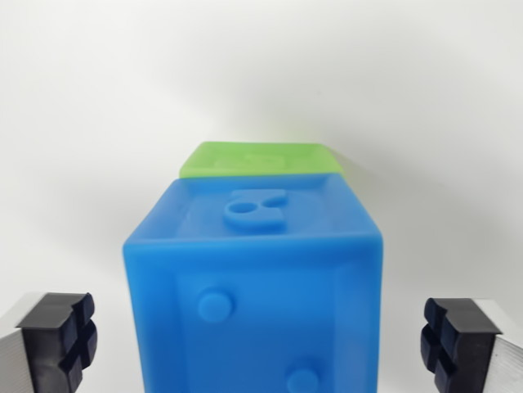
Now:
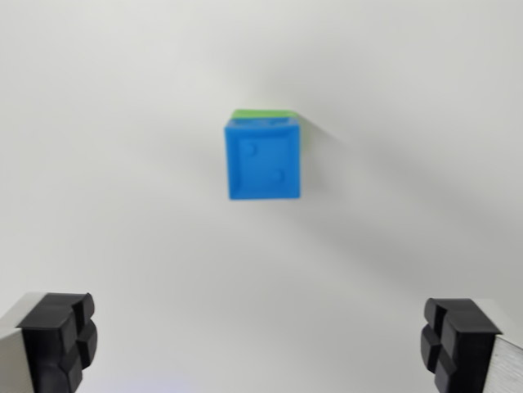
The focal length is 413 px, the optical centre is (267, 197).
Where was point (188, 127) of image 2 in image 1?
[109, 174]
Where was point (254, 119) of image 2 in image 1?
[239, 179]
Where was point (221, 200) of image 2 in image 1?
hidden
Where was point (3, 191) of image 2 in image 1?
out of view
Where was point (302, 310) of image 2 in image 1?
out of view
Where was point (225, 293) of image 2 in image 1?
out of view
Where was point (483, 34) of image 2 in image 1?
out of view
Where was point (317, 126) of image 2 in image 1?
[372, 173]
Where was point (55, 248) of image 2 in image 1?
out of view
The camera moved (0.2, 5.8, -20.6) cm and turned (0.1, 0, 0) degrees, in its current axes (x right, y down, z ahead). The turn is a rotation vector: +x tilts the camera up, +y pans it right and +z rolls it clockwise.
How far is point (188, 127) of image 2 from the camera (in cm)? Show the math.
In image 1: (109, 174)
Lens distortion: small
Corrected for the turn = (109, 174) rotated by (-0.1, 0, 0) degrees = (109, 175)
Shift in x = 109 - 188 = -79 px
Pixels from centre = 109 - 267 = -158 px
Depth = (focal length × move right - pixels from centre × move ahead) / shift = (413 × 0.2 - (-158) × (-20.6)) / (-79) = (82.6 - 3254.8) / (-79) = -3172.2 / (-79) = 40.2 cm
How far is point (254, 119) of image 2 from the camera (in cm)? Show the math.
In image 1: (239, 179)
Lens distortion: small
Corrected for the turn = (239, 179) rotated by (-0.1, 0, 0) degrees = (239, 180)
Shift in y = 180 - 119 = 61 px
Pixels from centre = 180 - 197 = -17 px
Depth = (focal length × move down - pixels from centre × move ahead) / shift = (413 × 5.8 - (-17) × (-20.6)) / 61 = (2395.4 - 350.2) / 61 = 2045.2 / 61 = 33.5 cm
